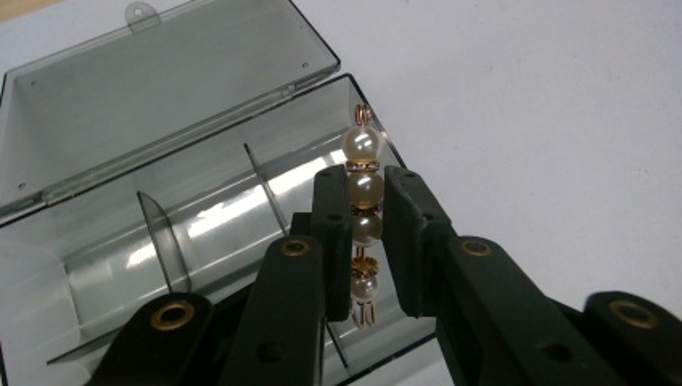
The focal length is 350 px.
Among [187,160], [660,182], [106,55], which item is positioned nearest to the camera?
[187,160]

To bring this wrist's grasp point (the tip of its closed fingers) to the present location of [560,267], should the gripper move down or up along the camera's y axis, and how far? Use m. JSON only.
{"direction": "down", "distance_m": 0.033}

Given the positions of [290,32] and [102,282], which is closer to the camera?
[102,282]

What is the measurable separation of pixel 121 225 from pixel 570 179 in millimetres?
250

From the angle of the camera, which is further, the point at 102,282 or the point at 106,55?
the point at 106,55

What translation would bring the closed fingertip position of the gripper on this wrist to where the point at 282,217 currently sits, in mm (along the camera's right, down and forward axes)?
(-42, 7, 78)

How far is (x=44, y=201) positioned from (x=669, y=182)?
0.319 m

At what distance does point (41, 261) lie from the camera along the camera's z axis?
18.1 centimetres

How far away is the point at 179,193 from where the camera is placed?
190mm

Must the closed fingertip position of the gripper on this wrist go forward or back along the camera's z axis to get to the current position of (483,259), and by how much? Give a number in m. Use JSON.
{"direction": "back", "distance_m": 0.040}

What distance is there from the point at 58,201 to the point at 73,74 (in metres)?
0.104

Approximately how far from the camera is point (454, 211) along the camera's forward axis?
190 millimetres

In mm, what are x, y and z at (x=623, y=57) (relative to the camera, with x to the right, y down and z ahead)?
(178, -85, 217)

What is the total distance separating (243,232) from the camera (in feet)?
0.619

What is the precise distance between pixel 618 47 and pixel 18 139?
365mm

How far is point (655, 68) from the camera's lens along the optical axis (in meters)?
0.214

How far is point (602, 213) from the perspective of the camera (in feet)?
0.619

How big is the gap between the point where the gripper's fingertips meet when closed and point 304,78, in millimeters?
90

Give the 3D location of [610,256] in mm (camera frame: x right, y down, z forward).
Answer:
(143, 34, 182)

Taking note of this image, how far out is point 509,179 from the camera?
7.67 inches

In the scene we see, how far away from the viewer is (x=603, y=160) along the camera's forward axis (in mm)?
197

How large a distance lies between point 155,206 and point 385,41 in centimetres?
16.8

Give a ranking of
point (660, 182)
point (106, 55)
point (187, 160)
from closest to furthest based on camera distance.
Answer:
point (187, 160) < point (660, 182) < point (106, 55)

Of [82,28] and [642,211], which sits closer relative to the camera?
[642,211]

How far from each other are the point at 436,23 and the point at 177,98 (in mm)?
170

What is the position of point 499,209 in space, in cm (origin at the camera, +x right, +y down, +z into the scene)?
(8.8, 1.0, 19.0)

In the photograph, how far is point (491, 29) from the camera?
0.224 metres
